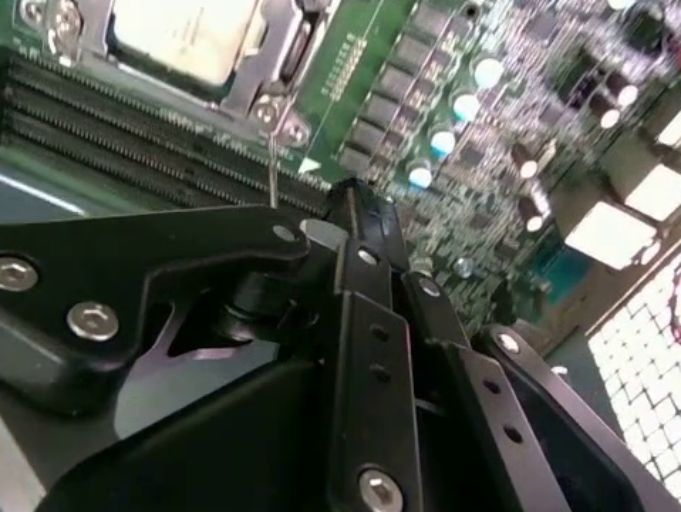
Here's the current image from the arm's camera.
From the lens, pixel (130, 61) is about 18cm away.
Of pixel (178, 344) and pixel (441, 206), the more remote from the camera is pixel (441, 206).
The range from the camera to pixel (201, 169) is 21cm.
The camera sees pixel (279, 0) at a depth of 17cm.
